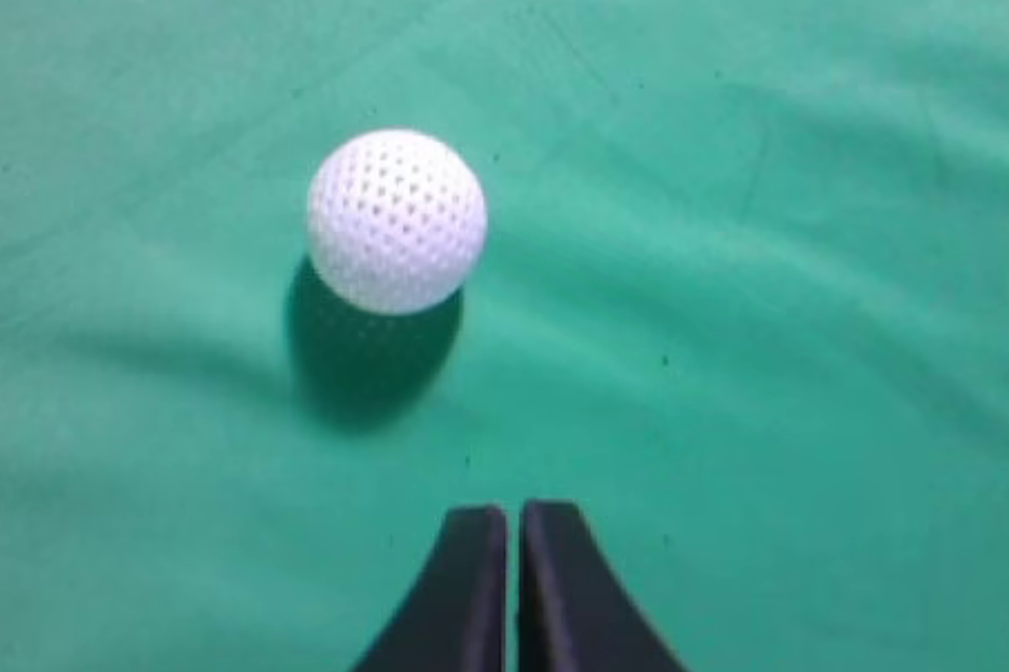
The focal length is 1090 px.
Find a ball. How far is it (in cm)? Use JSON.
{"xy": [395, 199], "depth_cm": 22.2}
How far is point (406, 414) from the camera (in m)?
0.256
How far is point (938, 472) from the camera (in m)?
0.268
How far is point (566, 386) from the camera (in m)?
0.261
